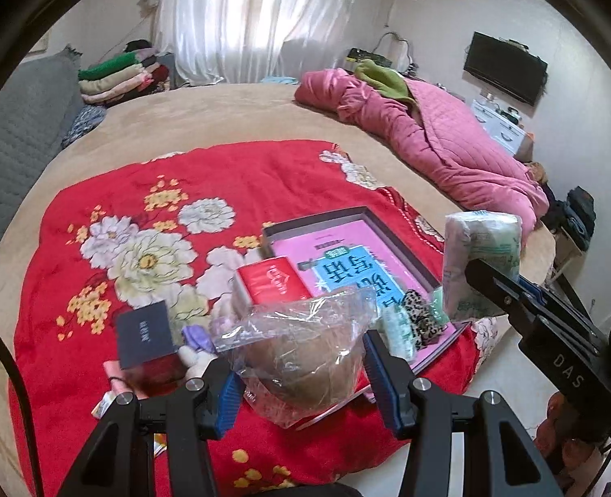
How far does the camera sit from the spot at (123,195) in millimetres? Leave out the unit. 451
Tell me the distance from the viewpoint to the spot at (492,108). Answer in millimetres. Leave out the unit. 1442
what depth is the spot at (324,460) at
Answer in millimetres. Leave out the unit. 207
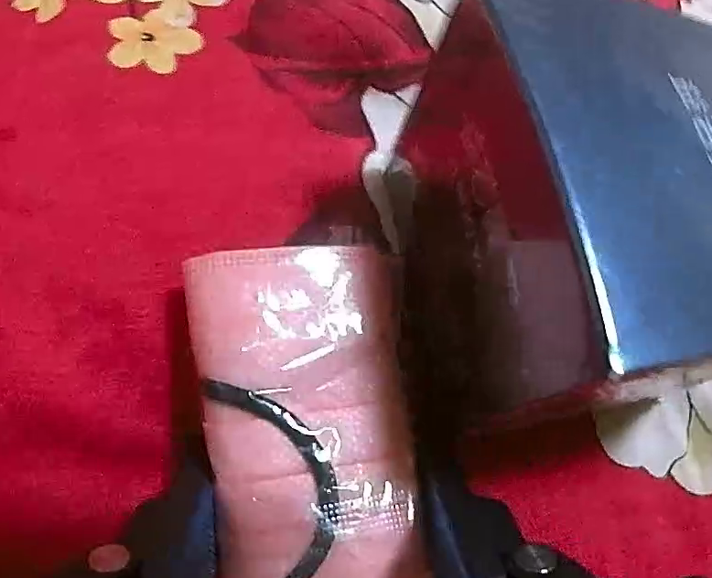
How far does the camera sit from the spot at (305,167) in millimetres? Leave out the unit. 132
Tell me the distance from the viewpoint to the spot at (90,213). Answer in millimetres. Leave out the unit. 112
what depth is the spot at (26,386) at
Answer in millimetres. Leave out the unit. 100
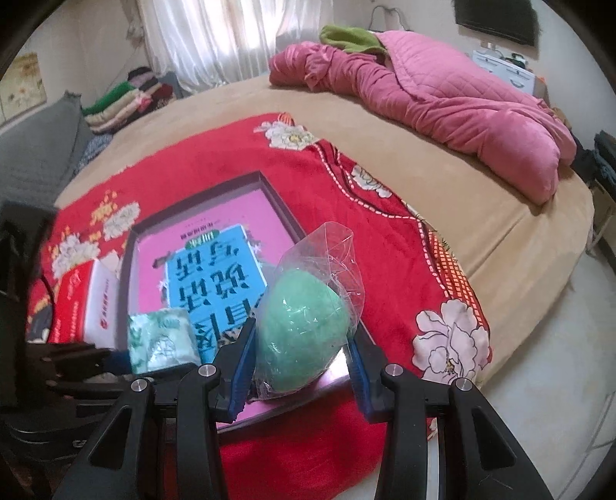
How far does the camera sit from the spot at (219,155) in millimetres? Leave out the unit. 423
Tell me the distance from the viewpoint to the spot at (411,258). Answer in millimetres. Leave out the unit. 237
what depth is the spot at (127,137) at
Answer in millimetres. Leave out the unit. 894
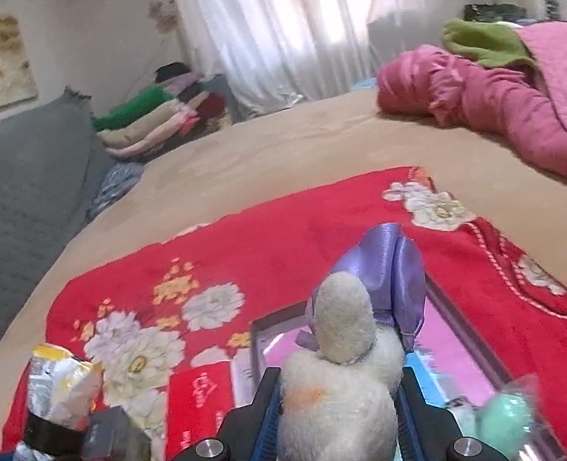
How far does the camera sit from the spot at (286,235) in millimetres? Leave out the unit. 659
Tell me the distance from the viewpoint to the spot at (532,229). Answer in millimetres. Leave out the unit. 467
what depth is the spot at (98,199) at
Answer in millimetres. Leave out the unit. 1483
